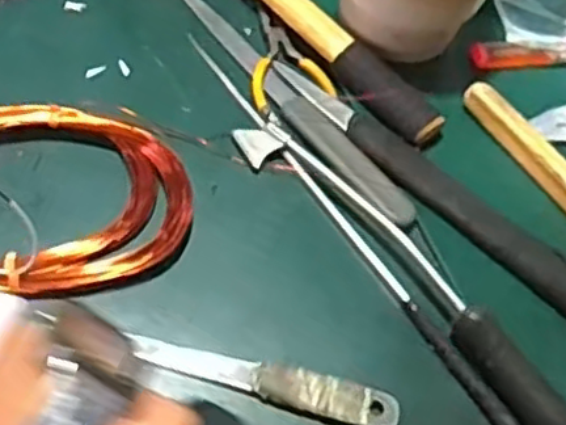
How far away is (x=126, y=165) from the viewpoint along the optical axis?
55.1 cm

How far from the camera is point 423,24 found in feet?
2.031

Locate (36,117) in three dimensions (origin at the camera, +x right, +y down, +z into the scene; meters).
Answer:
(-0.167, -0.064, 0.530)

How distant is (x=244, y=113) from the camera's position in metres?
0.599

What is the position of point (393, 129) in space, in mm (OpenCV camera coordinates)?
(74, -61, 600)

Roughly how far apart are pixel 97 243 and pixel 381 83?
0.770 feet

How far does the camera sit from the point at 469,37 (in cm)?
67.3

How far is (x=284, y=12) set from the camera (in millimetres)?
642

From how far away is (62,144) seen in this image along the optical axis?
536mm

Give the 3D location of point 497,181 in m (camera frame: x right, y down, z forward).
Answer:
(0.139, -0.025, 0.594)

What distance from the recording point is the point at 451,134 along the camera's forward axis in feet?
2.010

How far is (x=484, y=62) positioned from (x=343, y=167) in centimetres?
16.2

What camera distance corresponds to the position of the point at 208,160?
0.582 m

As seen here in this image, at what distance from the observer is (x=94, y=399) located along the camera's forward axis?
0.243 metres
